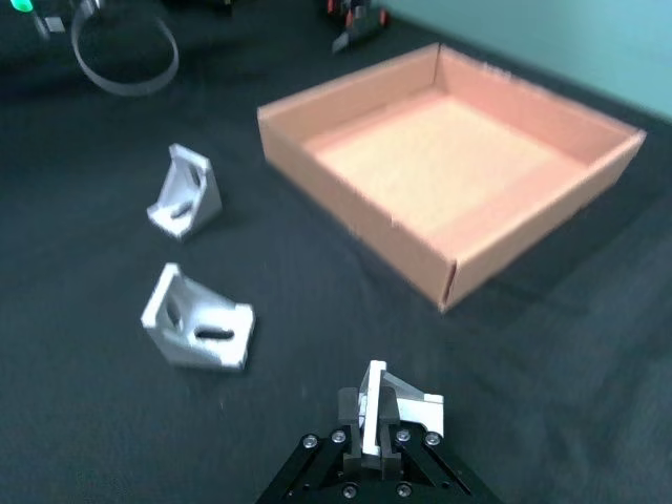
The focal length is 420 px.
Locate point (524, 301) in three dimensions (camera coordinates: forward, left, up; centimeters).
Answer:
(24.2, -11.1, -2.9)

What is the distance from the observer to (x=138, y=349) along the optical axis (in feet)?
0.734

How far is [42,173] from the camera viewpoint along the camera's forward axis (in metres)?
0.330

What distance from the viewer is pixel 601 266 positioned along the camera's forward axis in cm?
26.0

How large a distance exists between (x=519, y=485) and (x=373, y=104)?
0.316 m

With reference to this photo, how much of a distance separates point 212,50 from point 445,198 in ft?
1.173

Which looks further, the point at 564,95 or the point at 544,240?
the point at 564,95

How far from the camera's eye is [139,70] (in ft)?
1.482

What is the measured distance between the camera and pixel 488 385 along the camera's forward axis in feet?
0.681

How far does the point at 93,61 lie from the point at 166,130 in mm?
189

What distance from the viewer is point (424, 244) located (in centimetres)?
22.2

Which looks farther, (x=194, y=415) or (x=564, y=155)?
(x=564, y=155)

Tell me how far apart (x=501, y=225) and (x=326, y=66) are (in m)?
0.287

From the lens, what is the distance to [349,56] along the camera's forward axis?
0.480 m

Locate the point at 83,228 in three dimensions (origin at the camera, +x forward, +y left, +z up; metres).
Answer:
(0.288, 0.176, 0.017)

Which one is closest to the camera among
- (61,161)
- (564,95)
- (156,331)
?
(156,331)

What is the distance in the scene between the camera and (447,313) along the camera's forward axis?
237 millimetres

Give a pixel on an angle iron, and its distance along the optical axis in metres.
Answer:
(415, 407), 0.151 metres
